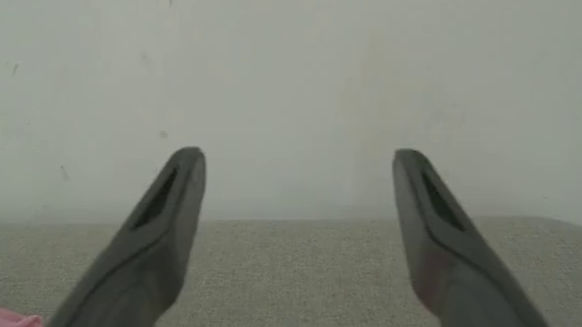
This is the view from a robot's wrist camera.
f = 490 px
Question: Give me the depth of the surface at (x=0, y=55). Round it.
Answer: 0.52m

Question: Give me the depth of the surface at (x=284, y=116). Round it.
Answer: 0.55m

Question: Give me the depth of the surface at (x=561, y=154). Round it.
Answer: 0.56m

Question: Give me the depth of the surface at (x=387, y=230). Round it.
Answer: 0.45m

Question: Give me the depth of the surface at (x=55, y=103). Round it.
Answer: 0.55m

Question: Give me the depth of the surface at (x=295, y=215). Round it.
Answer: 0.61m

